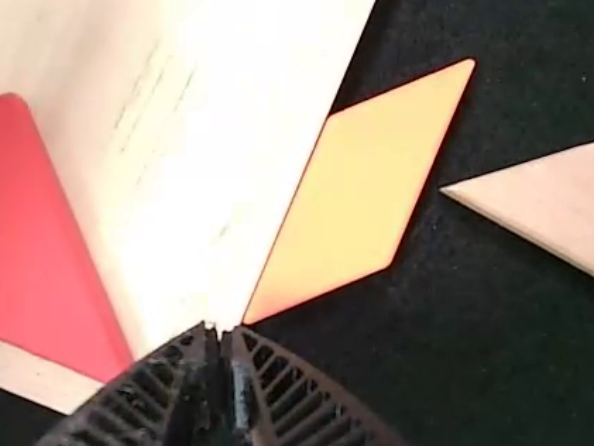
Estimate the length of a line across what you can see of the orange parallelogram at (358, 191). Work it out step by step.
True span ≈ 2.5 cm
Opposite edges: (306, 169), (411, 214)
Span in the image = √((411 − 306)² + (214 − 169)²) = 114 px
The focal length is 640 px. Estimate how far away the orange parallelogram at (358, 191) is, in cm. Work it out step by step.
Distance = focal length × true span / span in the image = 640 × 2.5 / 114 = 14.0 cm
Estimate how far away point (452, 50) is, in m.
0.14
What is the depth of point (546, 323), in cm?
15.0
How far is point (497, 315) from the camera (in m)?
0.15
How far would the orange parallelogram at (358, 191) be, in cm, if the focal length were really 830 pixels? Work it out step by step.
Distance = focal length × true span / span in the image = 830 × 2.5 / 114 = 18.2 cm
